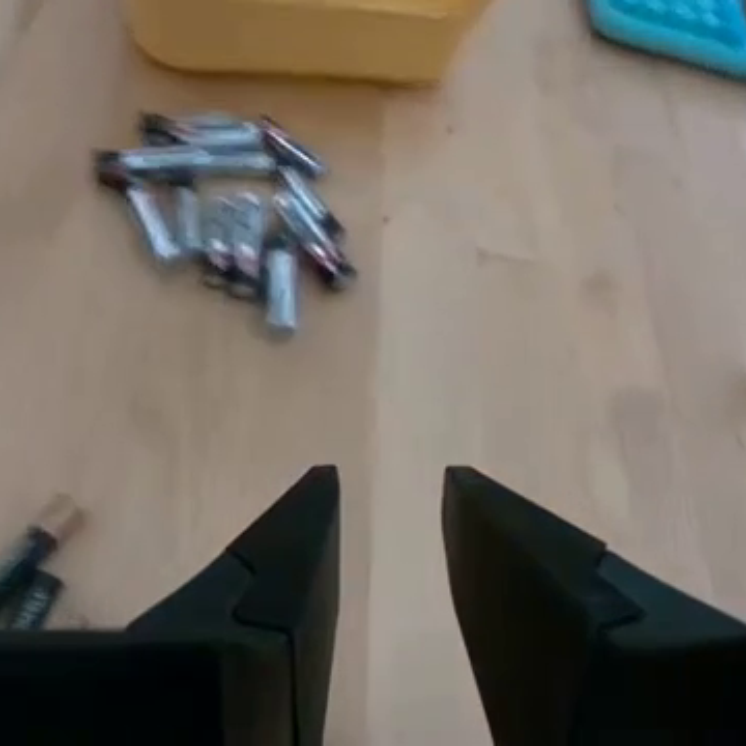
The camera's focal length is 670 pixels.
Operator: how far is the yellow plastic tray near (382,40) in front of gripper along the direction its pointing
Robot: 27.5 cm.
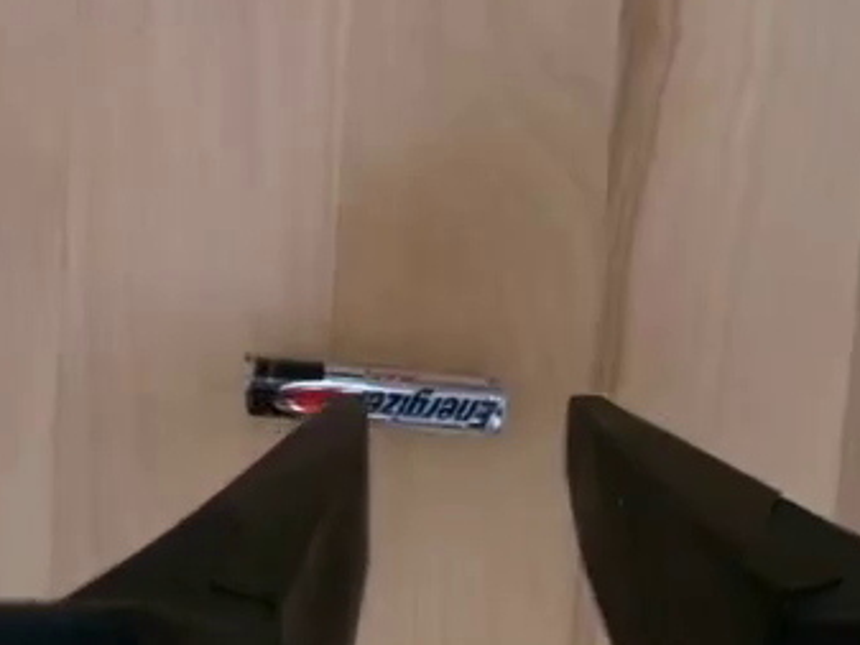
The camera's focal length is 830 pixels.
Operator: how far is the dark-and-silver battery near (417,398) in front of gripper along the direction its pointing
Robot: 2.7 cm.
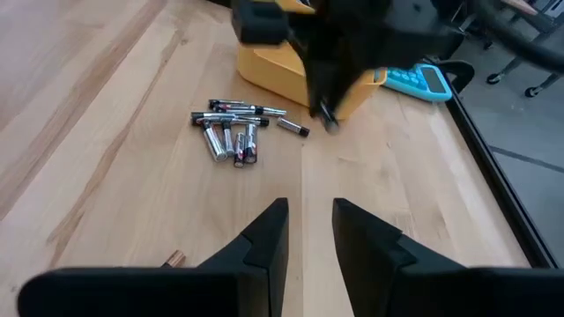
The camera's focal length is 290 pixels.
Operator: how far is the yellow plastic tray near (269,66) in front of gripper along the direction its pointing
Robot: 28.8 cm.
